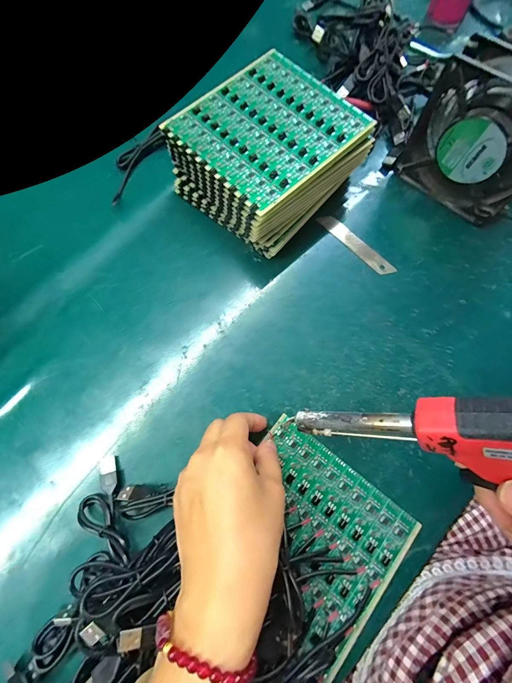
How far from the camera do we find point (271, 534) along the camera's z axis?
187mm

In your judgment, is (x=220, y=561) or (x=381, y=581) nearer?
(x=220, y=561)

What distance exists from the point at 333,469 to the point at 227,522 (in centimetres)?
12.1

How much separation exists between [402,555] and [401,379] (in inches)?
5.68

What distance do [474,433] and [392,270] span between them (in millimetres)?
204

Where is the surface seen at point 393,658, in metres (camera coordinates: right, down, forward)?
(0.118, 0.270, 0.262)

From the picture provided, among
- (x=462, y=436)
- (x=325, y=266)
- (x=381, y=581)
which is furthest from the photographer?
(x=325, y=266)

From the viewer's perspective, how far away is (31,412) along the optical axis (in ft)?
0.940

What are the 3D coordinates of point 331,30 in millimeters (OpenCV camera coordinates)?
(95, -391, 386)

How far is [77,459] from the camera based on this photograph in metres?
0.275

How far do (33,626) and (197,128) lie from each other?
442 mm

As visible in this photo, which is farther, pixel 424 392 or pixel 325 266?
pixel 325 266

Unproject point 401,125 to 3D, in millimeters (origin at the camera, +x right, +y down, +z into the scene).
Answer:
(174, -256, 365)

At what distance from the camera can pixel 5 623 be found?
239 millimetres

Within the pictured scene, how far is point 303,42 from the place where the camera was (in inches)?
16.62

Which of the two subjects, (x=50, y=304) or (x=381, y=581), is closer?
(x=381, y=581)

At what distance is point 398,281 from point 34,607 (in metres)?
0.432

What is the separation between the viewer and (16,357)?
299 millimetres

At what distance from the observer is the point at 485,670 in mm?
209

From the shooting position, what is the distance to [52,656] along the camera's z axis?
0.733 feet

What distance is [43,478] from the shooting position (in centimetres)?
27.2

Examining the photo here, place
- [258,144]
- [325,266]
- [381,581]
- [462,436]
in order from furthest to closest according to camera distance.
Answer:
1. [325,266]
2. [258,144]
3. [381,581]
4. [462,436]

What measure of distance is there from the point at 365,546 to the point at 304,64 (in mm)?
585
